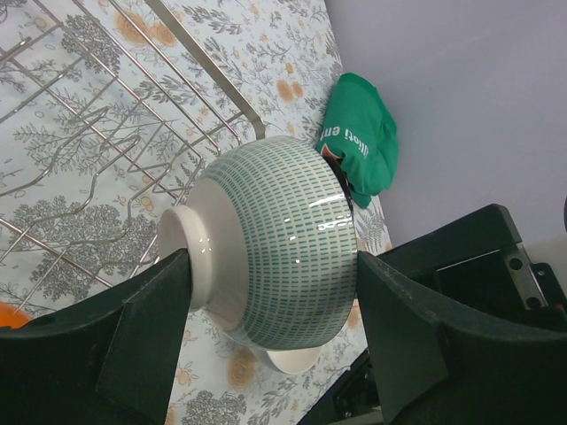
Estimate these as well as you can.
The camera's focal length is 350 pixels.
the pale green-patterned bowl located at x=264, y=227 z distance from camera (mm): 134
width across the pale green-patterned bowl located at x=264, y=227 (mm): 75
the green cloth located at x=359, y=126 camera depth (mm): 620
